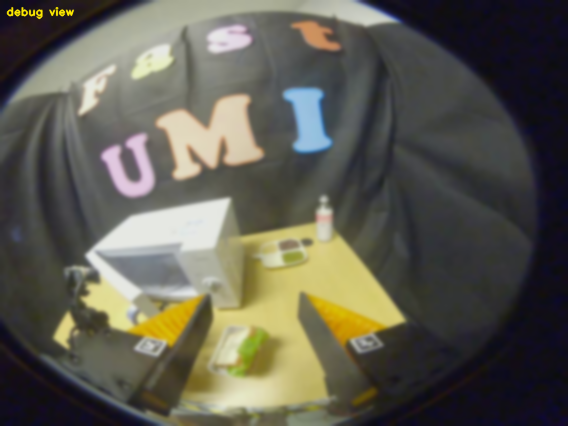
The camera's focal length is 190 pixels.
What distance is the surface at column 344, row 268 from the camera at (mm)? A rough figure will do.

554 mm

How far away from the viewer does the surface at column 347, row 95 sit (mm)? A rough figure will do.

605 mm

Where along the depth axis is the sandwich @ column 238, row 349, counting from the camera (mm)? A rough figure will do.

237 mm

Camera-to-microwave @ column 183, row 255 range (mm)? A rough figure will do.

336 mm

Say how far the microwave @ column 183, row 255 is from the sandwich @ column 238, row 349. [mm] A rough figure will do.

237 mm

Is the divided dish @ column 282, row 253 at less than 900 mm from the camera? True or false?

True

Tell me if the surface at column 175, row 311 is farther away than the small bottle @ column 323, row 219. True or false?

False

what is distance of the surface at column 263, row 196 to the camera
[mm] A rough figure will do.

747 mm

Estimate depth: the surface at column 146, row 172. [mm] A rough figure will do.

610 mm

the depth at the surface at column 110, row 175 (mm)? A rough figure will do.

570 mm

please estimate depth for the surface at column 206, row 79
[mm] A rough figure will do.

491 mm

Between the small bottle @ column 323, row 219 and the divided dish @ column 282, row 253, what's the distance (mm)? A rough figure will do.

199 mm

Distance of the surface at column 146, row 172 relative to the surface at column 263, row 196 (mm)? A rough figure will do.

510 mm

